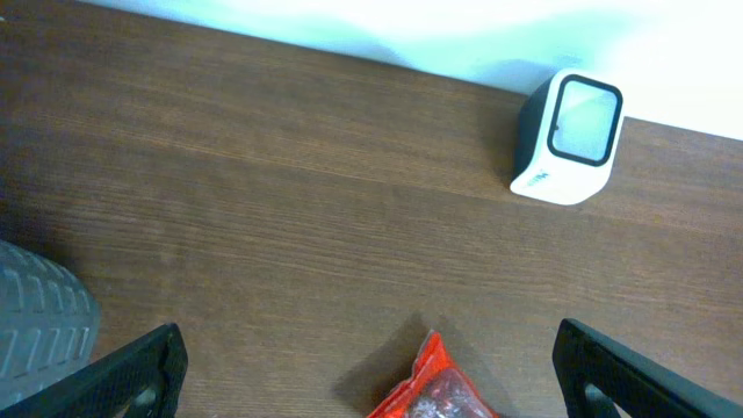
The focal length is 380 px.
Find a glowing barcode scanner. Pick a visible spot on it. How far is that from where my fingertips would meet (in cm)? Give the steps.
Where the fingertips would meet: at (369, 343), depth ≈ 9.5 cm
Glowing barcode scanner: at (571, 116), depth ≈ 38.4 cm
Forward = object depth - fingertip depth = 38.4 - 9.5 = 28.9 cm
Right of the fingertips ≈ 20.4 cm
Down from the fingertips ≈ -13.0 cm
Distance = √(forward² + right² + down²) = √(28.9² + 20.4² + (-13.0)²) = 37.7 cm
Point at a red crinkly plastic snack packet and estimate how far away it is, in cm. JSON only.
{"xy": [437, 395], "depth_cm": 32.9}
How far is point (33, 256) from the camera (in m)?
0.28
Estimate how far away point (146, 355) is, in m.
0.08
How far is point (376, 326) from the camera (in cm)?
36.7
